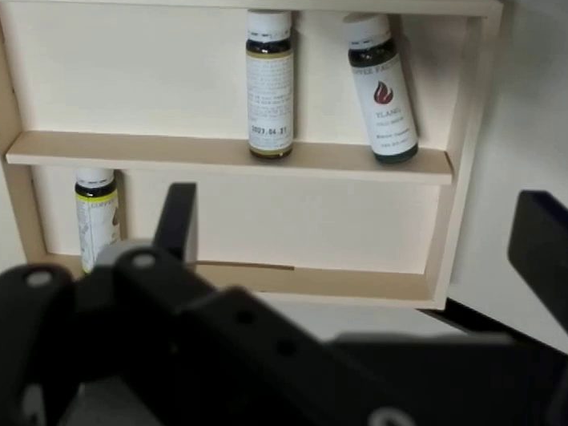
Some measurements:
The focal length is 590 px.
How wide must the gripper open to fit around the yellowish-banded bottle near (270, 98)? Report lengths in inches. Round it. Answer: Approximately 1 in.
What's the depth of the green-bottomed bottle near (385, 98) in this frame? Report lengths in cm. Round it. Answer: I'd estimate 29 cm.
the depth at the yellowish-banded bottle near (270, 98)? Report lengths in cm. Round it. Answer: Its depth is about 29 cm.
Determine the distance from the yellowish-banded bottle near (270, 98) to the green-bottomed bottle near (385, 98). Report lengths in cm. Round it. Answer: It comes to 6 cm.
